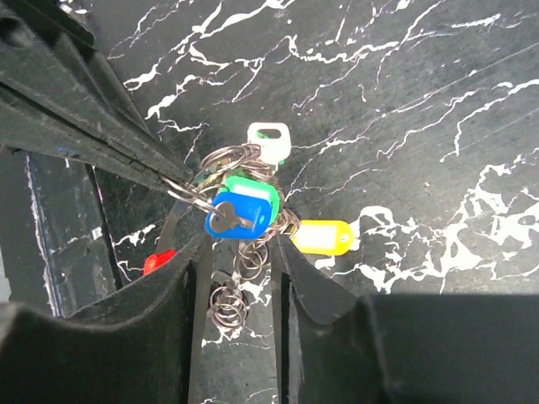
Reading across the image the way English is read, which one comes earlier, the blue key at pixel <243, 222> or the yellow tag at pixel <325, 236>? -> the blue key
With x counting up from the image's left edge, would assigning the blue key at pixel <243, 222>'s x to the yellow tag at pixel <325, 236> by mistake give an x that is too large or too small? -> too small
